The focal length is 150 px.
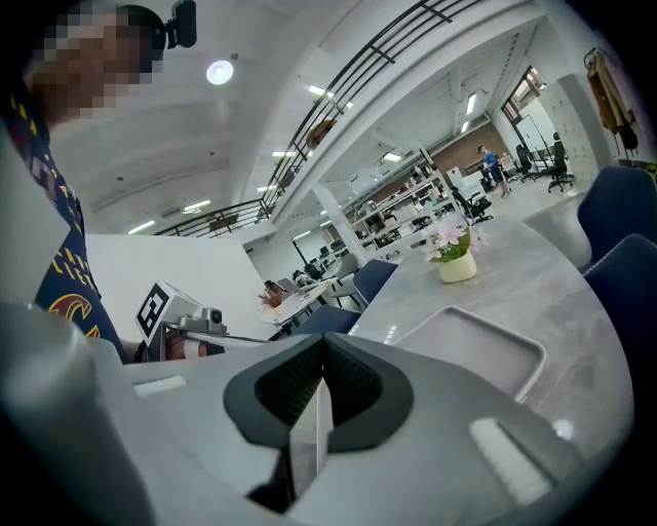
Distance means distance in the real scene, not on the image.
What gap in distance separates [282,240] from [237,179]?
8.797 ft

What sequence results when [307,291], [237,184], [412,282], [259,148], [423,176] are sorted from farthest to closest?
[237,184], [259,148], [423,176], [307,291], [412,282]

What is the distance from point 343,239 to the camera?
3584 mm

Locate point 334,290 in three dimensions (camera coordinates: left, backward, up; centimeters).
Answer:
(-13.8, -228.2, -44.6)

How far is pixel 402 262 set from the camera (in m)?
0.879

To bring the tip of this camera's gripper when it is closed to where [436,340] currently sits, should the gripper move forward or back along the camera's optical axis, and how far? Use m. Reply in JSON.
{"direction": "forward", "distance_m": 0.171}

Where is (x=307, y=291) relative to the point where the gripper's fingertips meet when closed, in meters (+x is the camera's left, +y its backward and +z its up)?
(0.166, -1.420, -0.256)

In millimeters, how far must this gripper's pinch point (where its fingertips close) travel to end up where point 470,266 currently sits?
532

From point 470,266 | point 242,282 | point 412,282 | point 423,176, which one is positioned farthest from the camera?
point 242,282

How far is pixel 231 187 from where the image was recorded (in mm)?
4665

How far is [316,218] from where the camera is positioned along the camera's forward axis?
5.390 metres

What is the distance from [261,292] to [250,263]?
630mm

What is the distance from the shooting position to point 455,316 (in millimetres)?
294

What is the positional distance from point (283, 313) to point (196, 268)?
2.204 meters

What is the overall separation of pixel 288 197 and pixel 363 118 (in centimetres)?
269.3

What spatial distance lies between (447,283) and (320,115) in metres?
3.908

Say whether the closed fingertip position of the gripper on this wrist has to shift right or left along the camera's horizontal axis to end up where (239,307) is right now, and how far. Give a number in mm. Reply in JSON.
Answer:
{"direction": "left", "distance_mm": 1473}

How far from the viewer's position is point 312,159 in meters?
2.996

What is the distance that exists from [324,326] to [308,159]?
11.442ft

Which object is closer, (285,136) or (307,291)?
(307,291)

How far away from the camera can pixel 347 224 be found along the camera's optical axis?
3.424m

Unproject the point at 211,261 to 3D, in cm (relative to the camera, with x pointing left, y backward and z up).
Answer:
(207.2, -250.8, -2.4)

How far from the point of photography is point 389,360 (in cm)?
6.7

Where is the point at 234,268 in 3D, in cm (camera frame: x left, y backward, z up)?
(171.9, -273.4, -16.2)

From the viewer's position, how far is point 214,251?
262.2 centimetres

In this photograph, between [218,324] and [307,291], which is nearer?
[218,324]
